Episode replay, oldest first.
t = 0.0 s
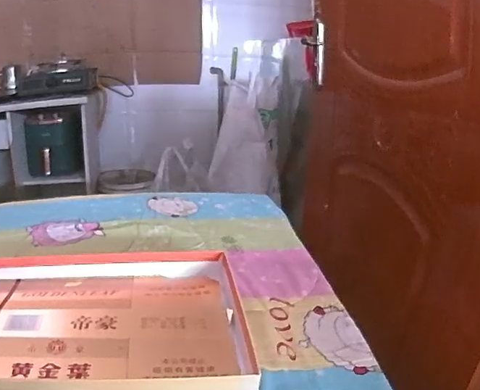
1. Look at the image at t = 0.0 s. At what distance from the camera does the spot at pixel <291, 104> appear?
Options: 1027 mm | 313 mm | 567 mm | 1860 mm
1860 mm
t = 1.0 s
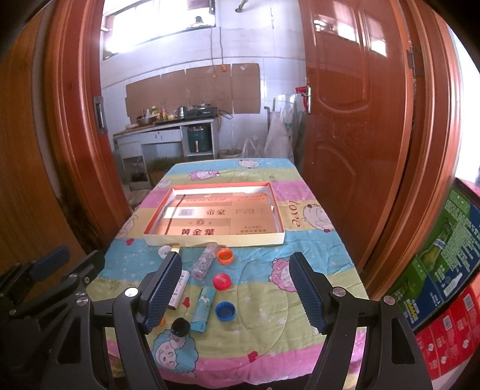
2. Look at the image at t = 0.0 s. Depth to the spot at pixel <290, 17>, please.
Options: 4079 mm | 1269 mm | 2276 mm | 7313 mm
2276 mm
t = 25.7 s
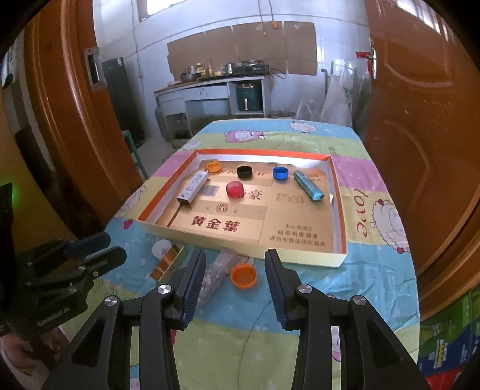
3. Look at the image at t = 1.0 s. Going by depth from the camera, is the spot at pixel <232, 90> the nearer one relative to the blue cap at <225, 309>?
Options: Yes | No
No
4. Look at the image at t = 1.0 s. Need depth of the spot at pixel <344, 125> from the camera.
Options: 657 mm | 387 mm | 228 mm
657 mm
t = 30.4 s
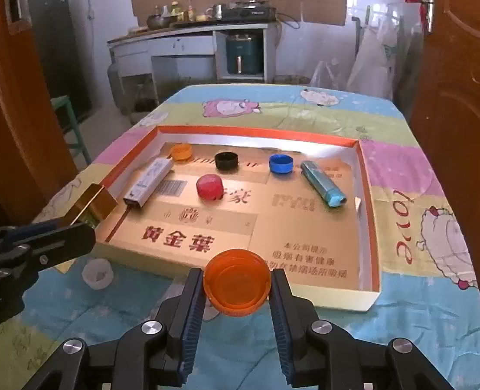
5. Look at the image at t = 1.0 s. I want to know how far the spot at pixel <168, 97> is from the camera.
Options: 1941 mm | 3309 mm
1941 mm
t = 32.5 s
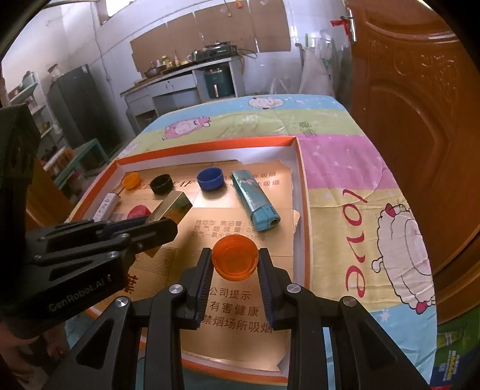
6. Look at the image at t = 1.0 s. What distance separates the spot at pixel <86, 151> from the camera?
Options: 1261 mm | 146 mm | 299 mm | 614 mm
299 mm
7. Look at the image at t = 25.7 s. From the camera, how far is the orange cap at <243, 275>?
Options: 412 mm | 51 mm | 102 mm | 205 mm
205 mm
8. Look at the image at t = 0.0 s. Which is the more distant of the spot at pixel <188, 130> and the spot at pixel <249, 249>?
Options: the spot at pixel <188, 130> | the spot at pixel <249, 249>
the spot at pixel <188, 130>
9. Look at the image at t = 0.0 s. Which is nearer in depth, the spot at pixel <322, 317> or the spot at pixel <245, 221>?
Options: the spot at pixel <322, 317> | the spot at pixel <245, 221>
the spot at pixel <322, 317>
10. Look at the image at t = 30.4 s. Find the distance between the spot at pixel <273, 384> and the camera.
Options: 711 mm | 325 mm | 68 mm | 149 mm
149 mm
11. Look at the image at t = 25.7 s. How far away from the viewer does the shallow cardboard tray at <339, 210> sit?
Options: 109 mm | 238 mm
238 mm
